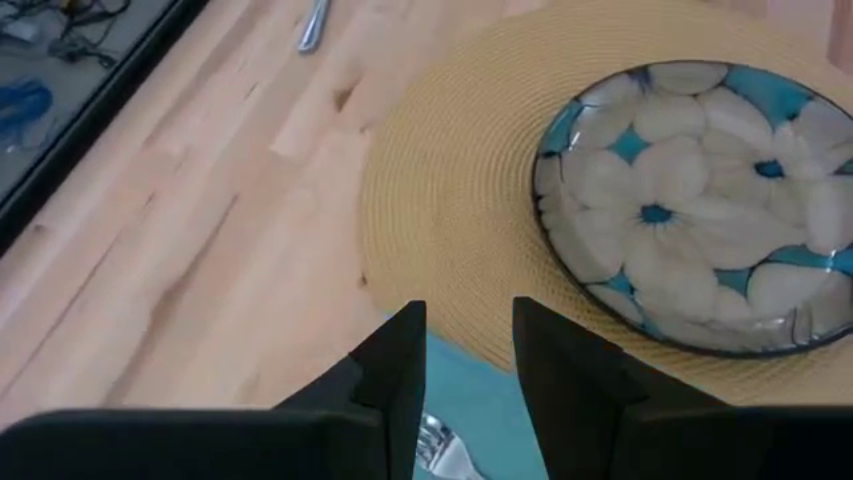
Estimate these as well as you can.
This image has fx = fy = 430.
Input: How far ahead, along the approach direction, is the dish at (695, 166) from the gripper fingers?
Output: 0.202 m
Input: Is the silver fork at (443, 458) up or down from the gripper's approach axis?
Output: Down
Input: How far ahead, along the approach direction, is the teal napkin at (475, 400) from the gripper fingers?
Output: 0.110 m
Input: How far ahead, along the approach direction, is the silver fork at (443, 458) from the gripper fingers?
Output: 0.092 m
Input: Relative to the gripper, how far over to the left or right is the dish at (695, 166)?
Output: Right by 0.172 m
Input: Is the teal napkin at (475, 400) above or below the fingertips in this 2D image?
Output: Below
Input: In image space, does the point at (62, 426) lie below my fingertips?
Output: Yes
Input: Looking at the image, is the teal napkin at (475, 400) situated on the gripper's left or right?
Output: Right
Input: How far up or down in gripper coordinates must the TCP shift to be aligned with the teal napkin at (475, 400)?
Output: Down by 0.117 m
